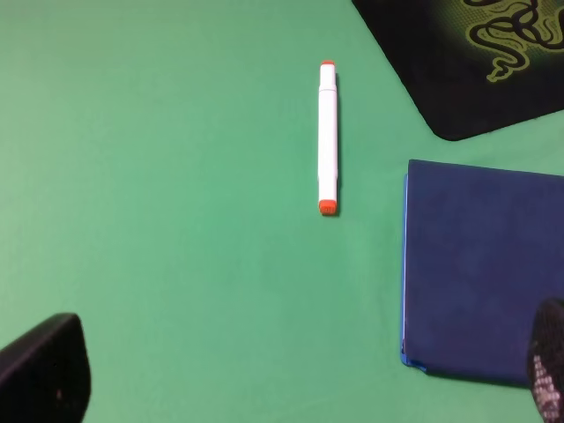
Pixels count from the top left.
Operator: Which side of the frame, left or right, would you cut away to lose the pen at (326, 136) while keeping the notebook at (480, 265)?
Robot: left
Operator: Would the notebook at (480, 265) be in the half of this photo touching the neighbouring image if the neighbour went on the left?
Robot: no
